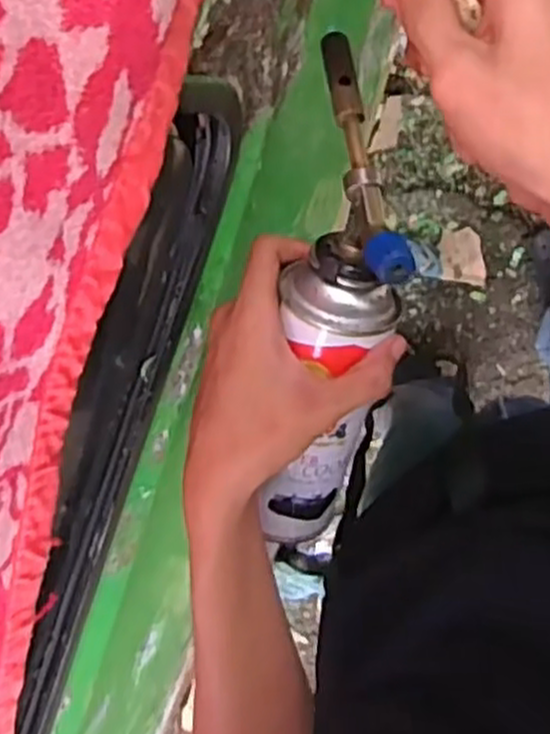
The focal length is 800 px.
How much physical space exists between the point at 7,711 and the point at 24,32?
402 millimetres

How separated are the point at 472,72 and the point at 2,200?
173 millimetres

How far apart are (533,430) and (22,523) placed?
314 millimetres

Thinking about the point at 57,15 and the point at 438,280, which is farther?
the point at 438,280

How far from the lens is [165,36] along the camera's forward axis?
0.314 metres

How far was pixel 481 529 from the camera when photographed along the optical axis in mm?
430

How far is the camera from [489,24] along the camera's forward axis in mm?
285

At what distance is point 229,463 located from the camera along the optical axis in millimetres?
398

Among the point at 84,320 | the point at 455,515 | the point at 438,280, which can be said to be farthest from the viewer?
the point at 438,280

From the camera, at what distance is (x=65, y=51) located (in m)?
0.273

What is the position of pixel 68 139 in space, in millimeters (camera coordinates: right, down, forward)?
(-75, -84, 295)

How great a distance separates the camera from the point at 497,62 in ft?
0.906

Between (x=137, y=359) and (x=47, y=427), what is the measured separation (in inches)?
3.50

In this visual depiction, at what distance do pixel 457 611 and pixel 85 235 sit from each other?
245 mm

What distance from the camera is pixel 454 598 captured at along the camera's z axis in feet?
1.288

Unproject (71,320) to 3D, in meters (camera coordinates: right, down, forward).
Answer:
(-0.093, -0.022, 0.376)

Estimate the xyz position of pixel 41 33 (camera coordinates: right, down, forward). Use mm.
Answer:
(-76, -109, 261)

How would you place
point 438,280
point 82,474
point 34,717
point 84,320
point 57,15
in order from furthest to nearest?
point 438,280
point 34,717
point 82,474
point 84,320
point 57,15

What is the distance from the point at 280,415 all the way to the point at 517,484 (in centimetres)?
16.7

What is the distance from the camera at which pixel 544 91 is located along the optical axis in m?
0.271

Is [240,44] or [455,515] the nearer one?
[240,44]

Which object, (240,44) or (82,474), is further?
(82,474)

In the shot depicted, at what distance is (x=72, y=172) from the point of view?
310 millimetres
